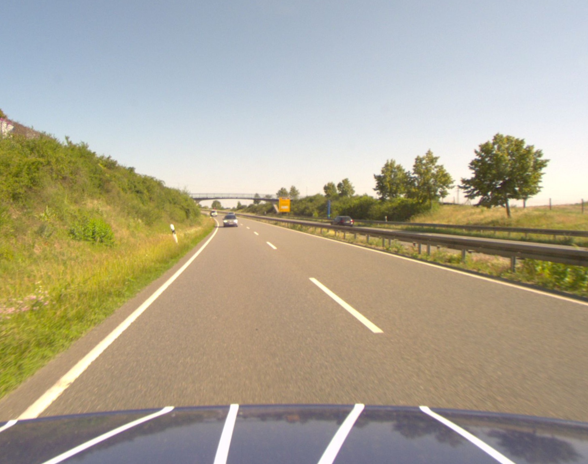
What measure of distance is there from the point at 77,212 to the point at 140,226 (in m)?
7.21

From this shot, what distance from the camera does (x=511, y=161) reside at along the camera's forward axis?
34284 millimetres

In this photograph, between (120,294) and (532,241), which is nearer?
(120,294)

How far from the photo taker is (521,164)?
33407mm

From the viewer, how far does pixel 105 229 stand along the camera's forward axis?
627 inches

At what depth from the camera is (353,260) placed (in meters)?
13.2

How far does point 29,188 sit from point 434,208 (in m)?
44.3

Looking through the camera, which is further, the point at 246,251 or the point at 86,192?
the point at 86,192

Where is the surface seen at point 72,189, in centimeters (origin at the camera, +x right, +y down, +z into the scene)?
(-1274, -240, 1934)

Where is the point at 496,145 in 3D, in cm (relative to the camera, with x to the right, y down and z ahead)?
(1647, -732, 3392)

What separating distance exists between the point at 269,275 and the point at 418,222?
38078 mm

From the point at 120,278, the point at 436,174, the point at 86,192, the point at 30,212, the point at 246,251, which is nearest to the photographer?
the point at 120,278

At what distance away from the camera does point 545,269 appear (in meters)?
9.19

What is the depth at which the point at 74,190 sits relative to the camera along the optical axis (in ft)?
70.7

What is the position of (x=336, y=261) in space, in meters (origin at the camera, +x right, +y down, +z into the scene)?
(1.31, 1.00, 12.95)

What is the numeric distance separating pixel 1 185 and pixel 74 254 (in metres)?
3.49

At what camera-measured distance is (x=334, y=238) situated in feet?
80.3

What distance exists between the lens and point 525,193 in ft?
109

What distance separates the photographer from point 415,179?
4763cm

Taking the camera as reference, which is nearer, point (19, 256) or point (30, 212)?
point (19, 256)

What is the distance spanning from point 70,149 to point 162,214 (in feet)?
38.6

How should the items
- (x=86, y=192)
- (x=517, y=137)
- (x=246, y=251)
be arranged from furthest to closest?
(x=517, y=137), (x=86, y=192), (x=246, y=251)

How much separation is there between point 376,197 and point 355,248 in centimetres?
5374
